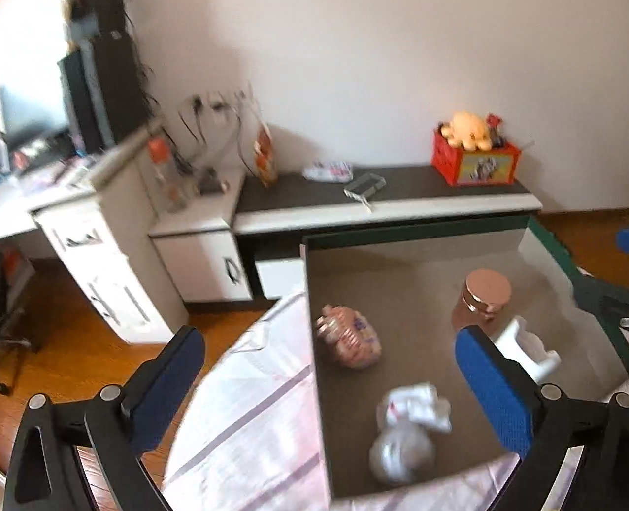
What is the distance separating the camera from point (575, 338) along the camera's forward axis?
22.1 centimetres

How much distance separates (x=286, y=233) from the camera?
0.968 m

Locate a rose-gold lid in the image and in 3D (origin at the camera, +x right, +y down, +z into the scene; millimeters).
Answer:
[485, 296], at (143, 36, 224)

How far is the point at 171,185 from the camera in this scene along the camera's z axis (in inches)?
35.83

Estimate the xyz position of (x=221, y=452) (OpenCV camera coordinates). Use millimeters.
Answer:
(-74, 154, 193)

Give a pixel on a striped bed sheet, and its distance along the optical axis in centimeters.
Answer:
(256, 414), 21.9 centimeters

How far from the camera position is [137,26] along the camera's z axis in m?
0.736

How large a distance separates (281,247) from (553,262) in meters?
0.839

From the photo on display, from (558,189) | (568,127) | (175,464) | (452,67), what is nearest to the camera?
(175,464)

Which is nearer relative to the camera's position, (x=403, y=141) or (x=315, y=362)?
(x=315, y=362)

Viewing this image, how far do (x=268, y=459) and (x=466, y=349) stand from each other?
0.176 meters

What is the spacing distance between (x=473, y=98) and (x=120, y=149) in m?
1.323

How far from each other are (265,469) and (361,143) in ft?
3.799

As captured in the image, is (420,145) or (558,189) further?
(558,189)

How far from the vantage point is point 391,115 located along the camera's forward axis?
1.071 meters

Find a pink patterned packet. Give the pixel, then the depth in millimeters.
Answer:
(350, 343), 219 millimeters

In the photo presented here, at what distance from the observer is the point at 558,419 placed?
0.049 meters

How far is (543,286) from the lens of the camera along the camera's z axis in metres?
0.279

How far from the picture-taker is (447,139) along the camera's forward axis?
3.251ft

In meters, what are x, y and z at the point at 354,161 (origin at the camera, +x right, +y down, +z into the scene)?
(0.164, -0.382, 1.195)
